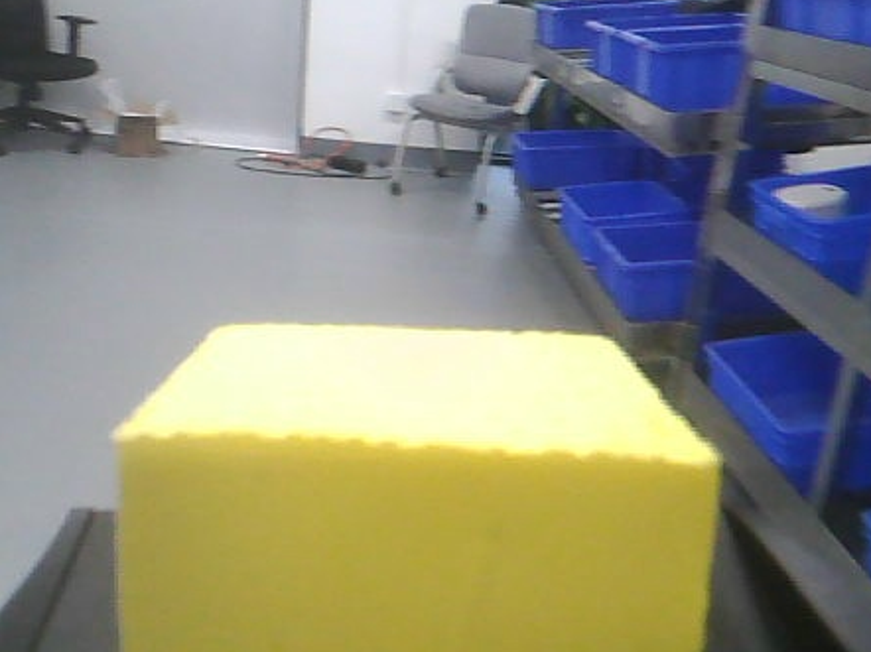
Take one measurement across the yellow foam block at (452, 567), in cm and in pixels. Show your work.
Actual size ≈ 4.7 cm
Opposite edges: (117, 567), (710, 567)
Size in the image = 710 - 117 = 593 px
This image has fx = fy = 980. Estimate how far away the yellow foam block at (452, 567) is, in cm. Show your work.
Depth = focal length · actual size / size in the image = 980 · 4.7 / 593 = 7.8 cm
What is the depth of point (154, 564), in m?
0.076
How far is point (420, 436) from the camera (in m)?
0.075
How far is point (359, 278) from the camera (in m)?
3.187
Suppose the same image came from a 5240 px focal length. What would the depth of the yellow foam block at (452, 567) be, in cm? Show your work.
Depth = focal length · actual size / size in the image = 5240 · 4.7 / 593 = 41.5 cm
